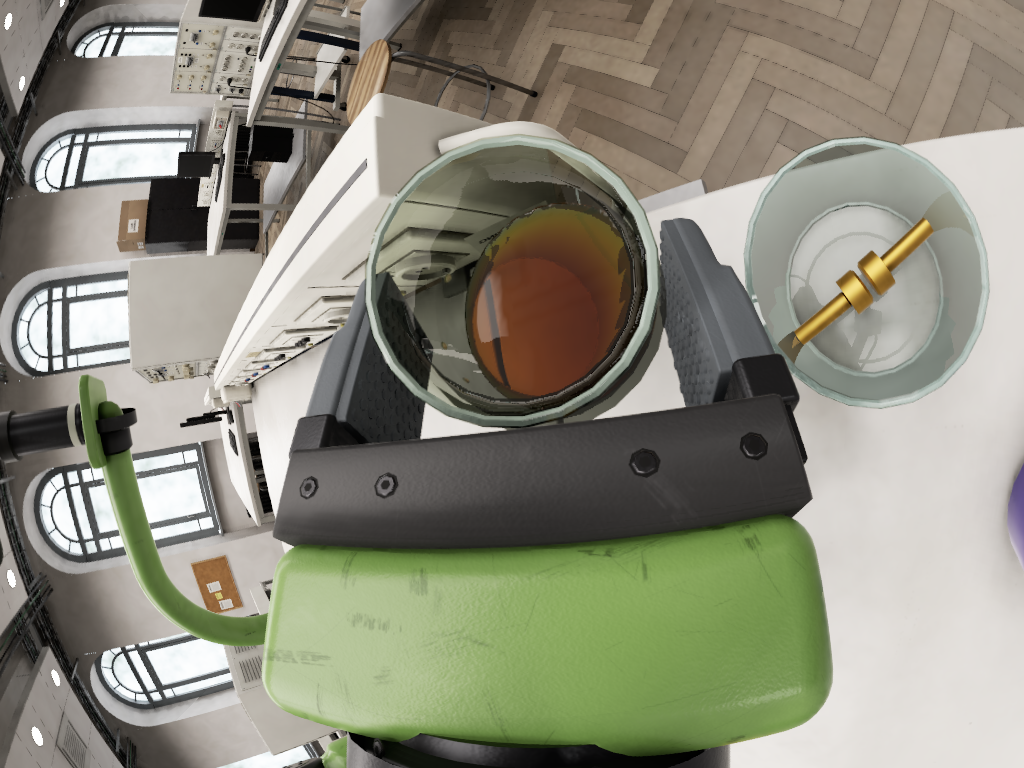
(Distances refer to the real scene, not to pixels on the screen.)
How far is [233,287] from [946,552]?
80.69 inches

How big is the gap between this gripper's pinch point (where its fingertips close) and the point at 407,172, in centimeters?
12.9

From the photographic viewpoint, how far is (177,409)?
478.8 centimetres

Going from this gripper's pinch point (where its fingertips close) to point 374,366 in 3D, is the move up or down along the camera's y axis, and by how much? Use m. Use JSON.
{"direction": "down", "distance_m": 0.024}

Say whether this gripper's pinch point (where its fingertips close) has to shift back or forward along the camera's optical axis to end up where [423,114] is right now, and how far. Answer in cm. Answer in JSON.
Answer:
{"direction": "forward", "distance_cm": 8.3}

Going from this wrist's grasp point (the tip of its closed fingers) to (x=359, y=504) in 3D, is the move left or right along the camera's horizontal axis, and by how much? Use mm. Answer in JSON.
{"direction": "left", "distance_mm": 33}

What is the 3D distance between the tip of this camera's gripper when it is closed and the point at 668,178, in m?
1.204

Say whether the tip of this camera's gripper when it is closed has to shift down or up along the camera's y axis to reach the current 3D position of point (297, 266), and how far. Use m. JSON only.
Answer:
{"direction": "up", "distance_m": 0.066}

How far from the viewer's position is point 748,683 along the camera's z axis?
0.128 feet

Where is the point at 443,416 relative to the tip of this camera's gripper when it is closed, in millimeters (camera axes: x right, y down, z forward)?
(-78, 63, 315)

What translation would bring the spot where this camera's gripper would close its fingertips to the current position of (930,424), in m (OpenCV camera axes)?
(0.202, 0.049, 0.010)

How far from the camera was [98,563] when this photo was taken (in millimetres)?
3793

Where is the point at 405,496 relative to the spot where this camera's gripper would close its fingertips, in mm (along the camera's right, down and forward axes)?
(-24, 48, -60)

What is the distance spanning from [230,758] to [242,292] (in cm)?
823.8

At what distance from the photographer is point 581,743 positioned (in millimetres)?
41

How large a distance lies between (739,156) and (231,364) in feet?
4.419

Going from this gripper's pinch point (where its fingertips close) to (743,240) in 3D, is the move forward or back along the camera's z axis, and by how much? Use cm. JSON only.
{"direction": "forward", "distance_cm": 7.6}

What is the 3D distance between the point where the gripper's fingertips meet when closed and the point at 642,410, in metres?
0.169

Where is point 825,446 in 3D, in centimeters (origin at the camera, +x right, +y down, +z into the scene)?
(16.8, 3.4, 18.4)

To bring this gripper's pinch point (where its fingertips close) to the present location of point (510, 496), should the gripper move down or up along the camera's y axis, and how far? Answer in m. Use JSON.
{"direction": "down", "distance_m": 0.046}
